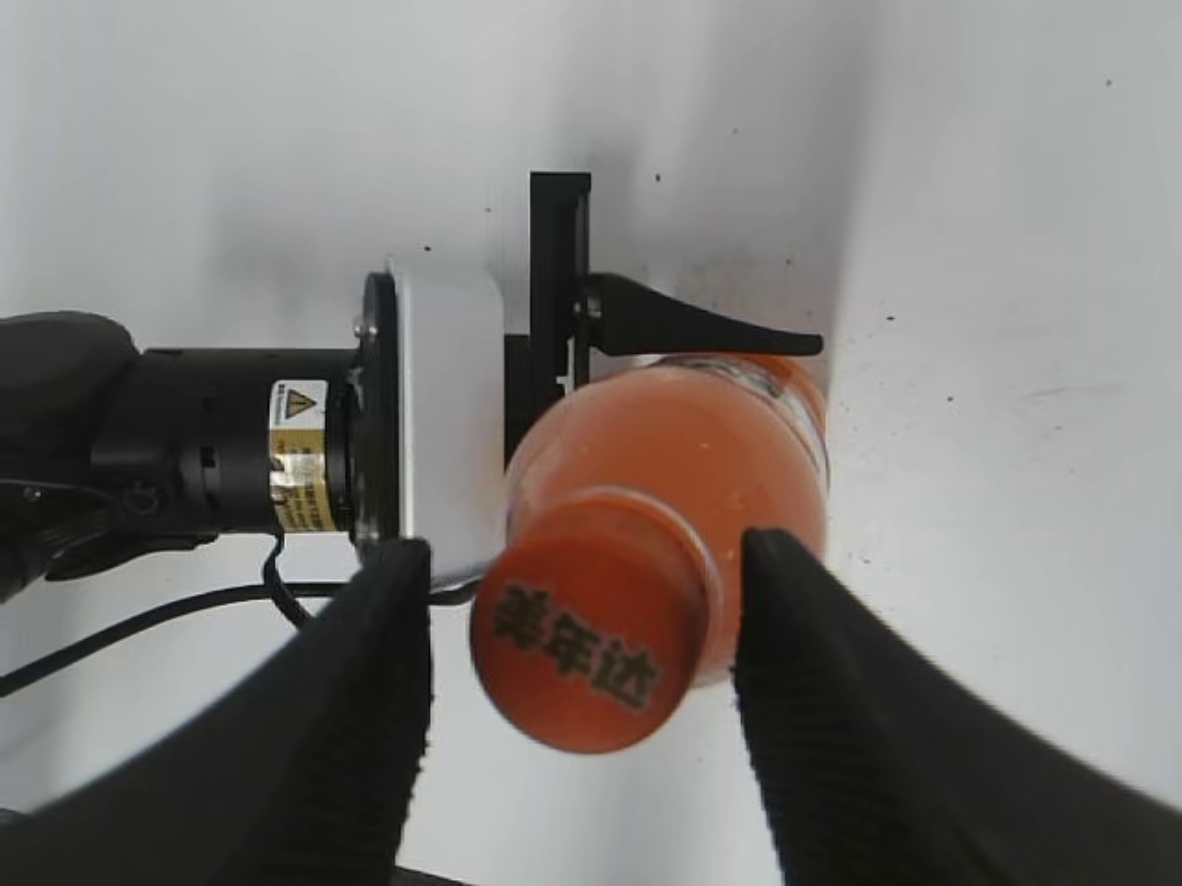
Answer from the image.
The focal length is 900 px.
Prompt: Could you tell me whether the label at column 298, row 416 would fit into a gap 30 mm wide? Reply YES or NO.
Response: YES.

